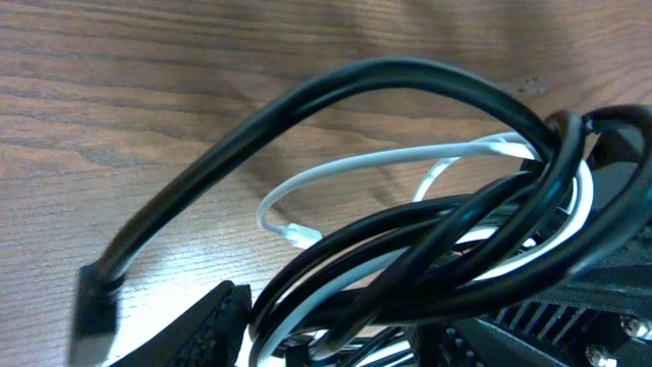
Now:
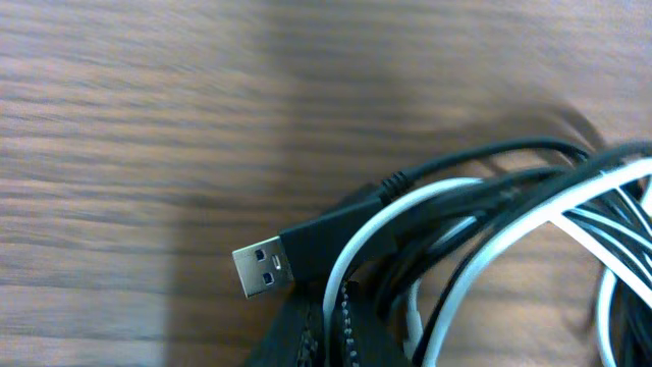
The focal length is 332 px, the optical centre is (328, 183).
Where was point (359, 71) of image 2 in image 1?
out of view
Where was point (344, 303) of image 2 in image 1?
on the gripper
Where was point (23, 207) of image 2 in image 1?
out of view
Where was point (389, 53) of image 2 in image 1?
out of view
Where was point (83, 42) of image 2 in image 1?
out of view
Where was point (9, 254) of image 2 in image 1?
out of view
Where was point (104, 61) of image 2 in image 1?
out of view
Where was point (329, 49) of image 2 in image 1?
out of view
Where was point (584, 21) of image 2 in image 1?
out of view
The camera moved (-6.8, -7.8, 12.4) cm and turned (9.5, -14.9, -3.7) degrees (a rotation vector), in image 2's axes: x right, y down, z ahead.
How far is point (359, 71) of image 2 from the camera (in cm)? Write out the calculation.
In image 1: out of view, so can't triangulate
Depth by eye ≈ 11.1 cm
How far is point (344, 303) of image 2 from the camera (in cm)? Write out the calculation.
In image 1: it moves with the camera, so can't triangulate
Depth by eye ≈ 8.1 cm
